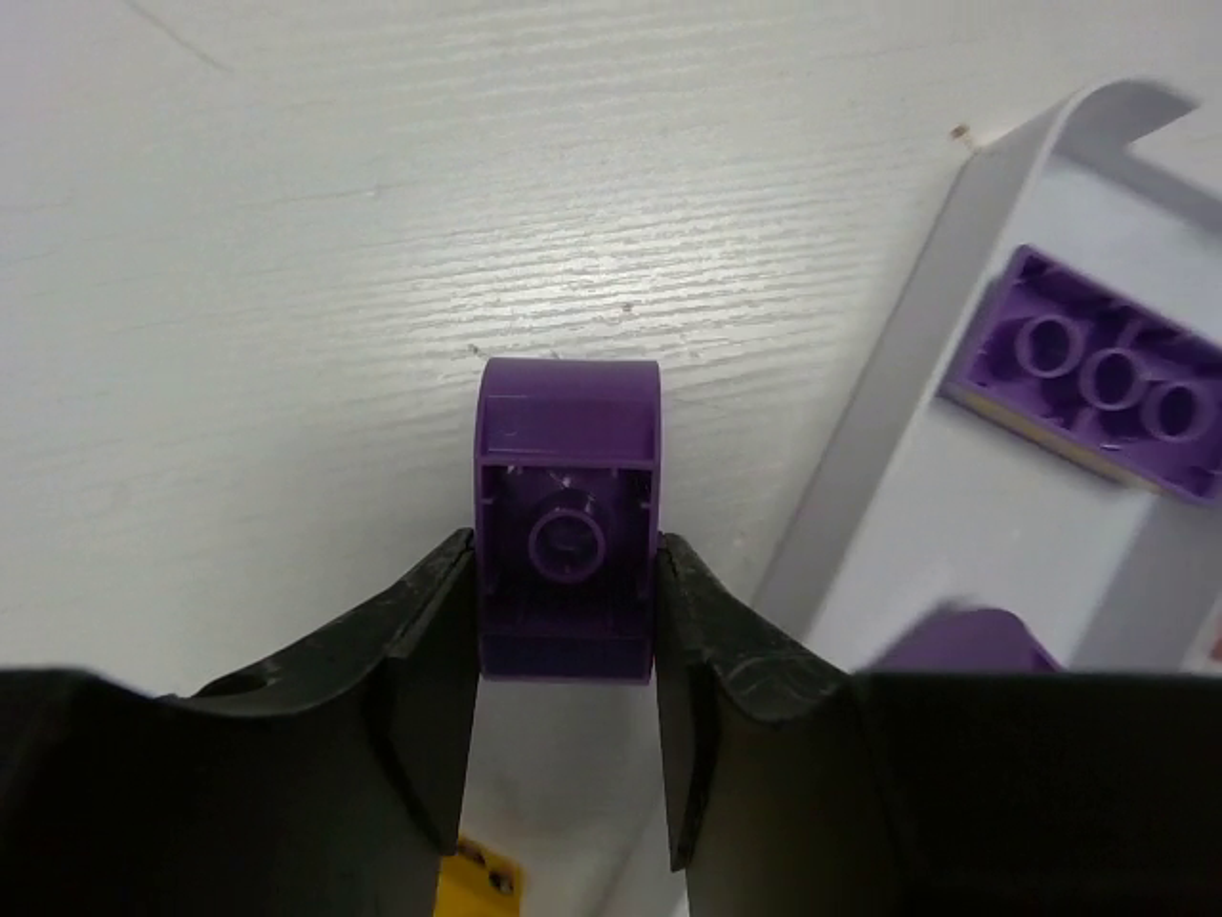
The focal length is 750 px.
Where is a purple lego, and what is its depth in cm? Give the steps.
Position in the image: (566, 428)
Edge pixels: (568, 362), (568, 679)
Apparent size = 679 - 362 = 317 px
Physical size: about 5.9 cm
Depth = focal length * physical size / apparent size = 750 * 5.9 / 317 = 14.0 cm
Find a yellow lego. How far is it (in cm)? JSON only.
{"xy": [482, 879], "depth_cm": 18.0}
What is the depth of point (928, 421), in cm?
18.0
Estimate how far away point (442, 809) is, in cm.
10.6
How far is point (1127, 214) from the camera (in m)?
0.175
